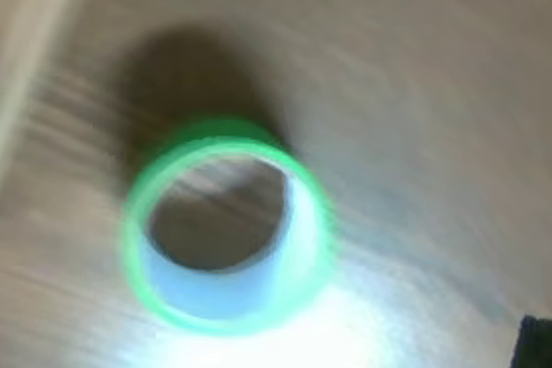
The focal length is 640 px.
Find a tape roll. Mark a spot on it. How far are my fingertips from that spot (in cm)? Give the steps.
Where the fingertips would meet: pixel (211, 348), depth: about 9.5 cm
Tape roll: pixel (229, 302), depth: about 29.9 cm
Ahead = object depth - fingertip depth = 29.9 - 9.5 = 20.4 cm
Right of the fingertips: about 0.8 cm
Down from the fingertips: about 5.3 cm
Total distance = sqrt(ahead^2 + right^2 + down^2) = sqrt(20.4^2 + 0.8^2 + 5.3^2) = 21.1 cm
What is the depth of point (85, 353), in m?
0.331
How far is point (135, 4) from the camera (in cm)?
29.6
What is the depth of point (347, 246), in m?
0.336
